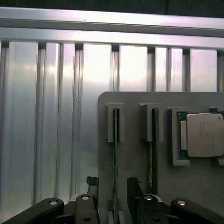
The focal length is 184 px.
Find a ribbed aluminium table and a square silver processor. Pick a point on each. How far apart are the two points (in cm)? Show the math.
Ribbed aluminium table: at (25, 117), depth: about 19.6 cm
Square silver processor: at (202, 135), depth: about 18.0 cm
Gap in the image plane: about 18.2 cm
Depth gap = 19.6 - 18.0 = 1.6 cm
Distance = sqrt(gap in the image plane^2 + depth gap^2) = sqrt(18.2^2 + 1.6^2) = 18.3 cm
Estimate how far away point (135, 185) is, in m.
0.12
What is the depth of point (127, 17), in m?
0.20
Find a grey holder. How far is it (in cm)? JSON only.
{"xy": [132, 117], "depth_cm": 19.2}
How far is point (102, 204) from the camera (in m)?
0.19
